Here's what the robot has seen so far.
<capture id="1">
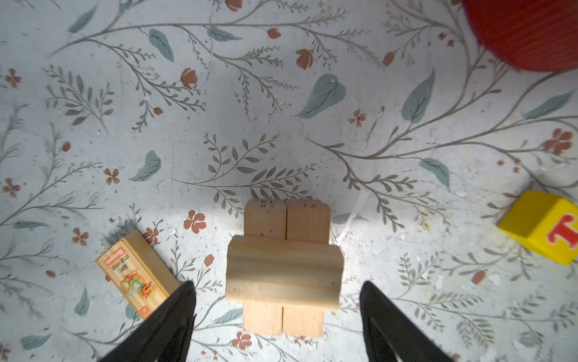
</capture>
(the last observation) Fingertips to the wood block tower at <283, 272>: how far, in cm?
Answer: 1.0cm
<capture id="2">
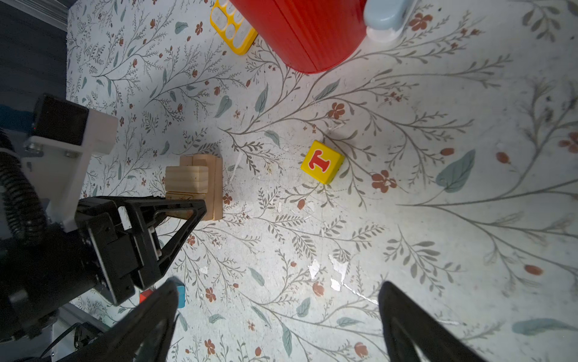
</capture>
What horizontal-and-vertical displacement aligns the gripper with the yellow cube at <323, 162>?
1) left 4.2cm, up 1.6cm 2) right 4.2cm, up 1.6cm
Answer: 2) right 4.2cm, up 1.6cm
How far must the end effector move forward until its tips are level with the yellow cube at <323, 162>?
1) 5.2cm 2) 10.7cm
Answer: 2) 10.7cm
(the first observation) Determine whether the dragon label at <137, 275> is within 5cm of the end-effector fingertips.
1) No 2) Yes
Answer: 1) No
